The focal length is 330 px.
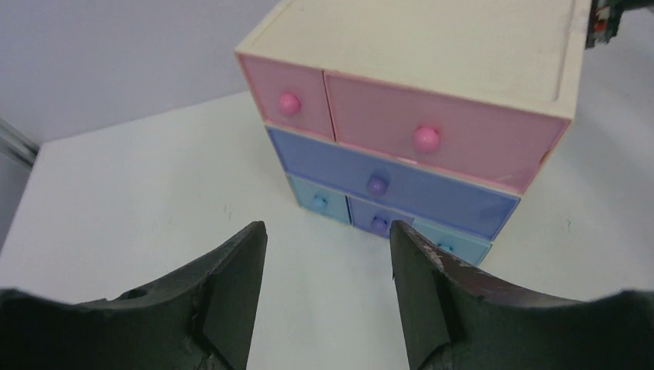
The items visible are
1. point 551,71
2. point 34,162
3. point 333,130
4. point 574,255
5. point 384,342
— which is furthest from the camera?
point 34,162

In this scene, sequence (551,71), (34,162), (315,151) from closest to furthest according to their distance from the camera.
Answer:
(551,71) → (315,151) → (34,162)

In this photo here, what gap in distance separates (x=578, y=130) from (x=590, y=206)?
0.125m

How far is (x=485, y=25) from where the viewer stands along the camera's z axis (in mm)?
234

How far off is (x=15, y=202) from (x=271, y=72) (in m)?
0.574

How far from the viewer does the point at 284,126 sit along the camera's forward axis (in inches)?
12.03

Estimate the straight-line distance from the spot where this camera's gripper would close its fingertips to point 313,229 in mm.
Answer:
282

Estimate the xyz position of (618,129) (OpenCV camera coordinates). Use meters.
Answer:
(0.394, -0.077, 0.453)

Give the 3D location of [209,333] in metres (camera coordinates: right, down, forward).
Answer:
(-0.029, 0.034, 0.078)

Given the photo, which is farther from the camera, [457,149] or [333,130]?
[333,130]

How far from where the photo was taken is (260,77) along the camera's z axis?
10.46 inches

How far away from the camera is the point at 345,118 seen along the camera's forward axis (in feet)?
0.850

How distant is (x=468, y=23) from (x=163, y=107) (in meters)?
0.535

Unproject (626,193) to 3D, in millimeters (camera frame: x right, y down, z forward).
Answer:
(359, 8, 402)

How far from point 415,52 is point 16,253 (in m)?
0.588

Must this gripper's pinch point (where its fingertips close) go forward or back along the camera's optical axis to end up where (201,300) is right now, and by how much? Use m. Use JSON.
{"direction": "back", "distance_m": 0.076}

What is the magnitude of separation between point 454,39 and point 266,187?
32.1 cm

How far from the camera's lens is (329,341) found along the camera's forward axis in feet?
1.154

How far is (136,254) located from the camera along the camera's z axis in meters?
0.441

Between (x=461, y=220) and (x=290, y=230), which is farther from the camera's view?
(x=290, y=230)

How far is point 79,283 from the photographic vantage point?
0.427 metres

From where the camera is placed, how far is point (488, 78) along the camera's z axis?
203mm

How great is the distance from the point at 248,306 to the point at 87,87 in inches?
23.19

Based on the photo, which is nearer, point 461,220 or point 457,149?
point 457,149

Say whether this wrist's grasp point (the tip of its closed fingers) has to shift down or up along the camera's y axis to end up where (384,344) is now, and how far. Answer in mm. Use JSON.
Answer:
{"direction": "down", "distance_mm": 145}

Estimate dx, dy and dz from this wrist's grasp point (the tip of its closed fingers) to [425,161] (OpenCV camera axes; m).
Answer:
(0.074, -0.038, 0.110)

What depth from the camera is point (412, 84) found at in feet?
0.685
